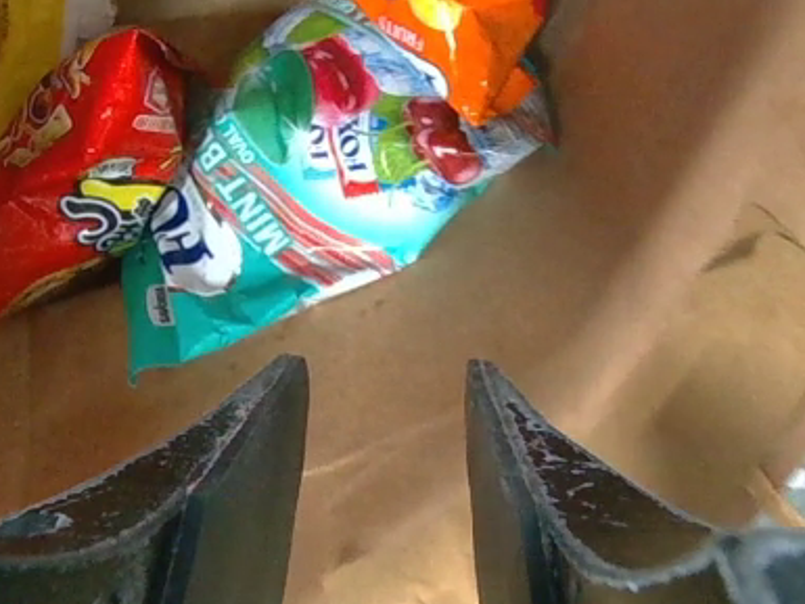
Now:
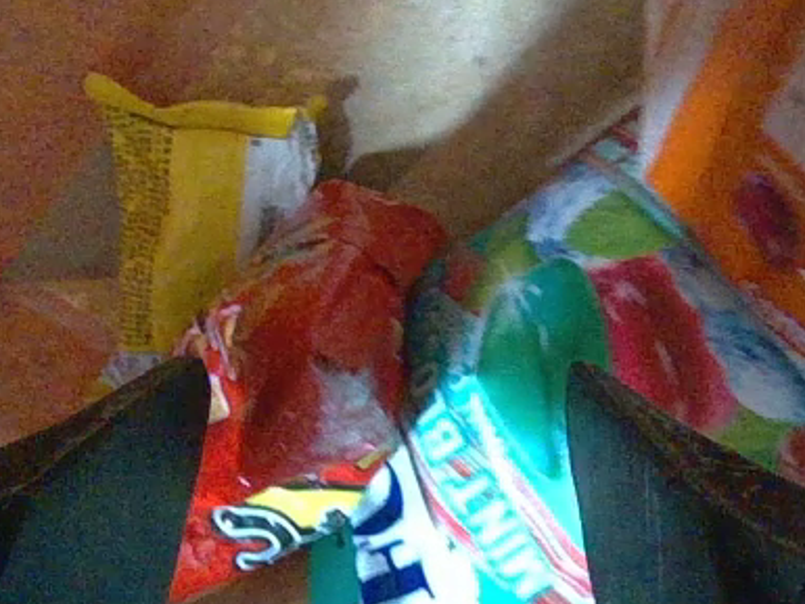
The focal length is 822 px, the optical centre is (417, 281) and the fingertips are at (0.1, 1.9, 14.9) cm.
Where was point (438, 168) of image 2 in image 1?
[203, 29]
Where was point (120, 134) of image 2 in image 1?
out of view
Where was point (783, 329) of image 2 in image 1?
[399, 36]
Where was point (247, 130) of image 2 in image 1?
out of view
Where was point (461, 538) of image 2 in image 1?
[228, 216]
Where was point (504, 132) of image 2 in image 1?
[248, 3]
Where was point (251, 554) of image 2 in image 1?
[89, 231]
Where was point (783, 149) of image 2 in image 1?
out of view
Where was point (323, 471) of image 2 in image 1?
[132, 168]
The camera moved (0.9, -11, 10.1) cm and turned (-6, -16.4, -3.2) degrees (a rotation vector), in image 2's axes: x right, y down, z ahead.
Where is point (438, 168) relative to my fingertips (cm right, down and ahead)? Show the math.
In image 1: (203, 29)
Lens distortion: small
Without the rotation = (203, 29) rotated by (6, 16.4, 3.2) degrees = (456, -65)
Shift in y = -65 - 168 = -233 px
Pixels from centre = -65 - 281 = -346 px
Depth = (focal length * move down - pixels from centre * move ahead) / shift = (822 * (-11) - (-346) * 10.1) / (-233) = (-9042 - (-3494.6)) / (-233) = -5547.4 / (-233) = 23.8 cm
Right of the camera = (x - centre x) * depth / focal length = (438 - 417) * 23.8 / 822 = 0.6 cm
Down from the camera = (y - centre y) * depth / focal length = (168 - 281) * 23.8 / 822 = -3.3 cm
From the fingertips = (right, down, depth) - fingertips = (0.6, -3.3, 23.8) - (0.1, 1.9, 14.9) = (0.5, -5.2, 8.9) cm
Is that point where the fingertips would close? no
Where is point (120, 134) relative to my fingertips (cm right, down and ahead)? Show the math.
In image 1: out of view, so can't triangulate
Depth by eye: about 21.8 cm
Right of the camera = (x - centre x) * depth / focal length = (120 - 417) * 21.8 / 822 = -7.9 cm
Down from the camera = (y - centre y) * depth / focal length = (134 - 281) * 21.8 / 822 = -3.9 cm
From the fingertips = (right, down, depth) - fingertips = (-7.9, -3.9, 21.8) - (0.1, 1.9, 14.9) = (-8.0, -5.8, 6.9) cm
Is that point where the fingertips would close? no
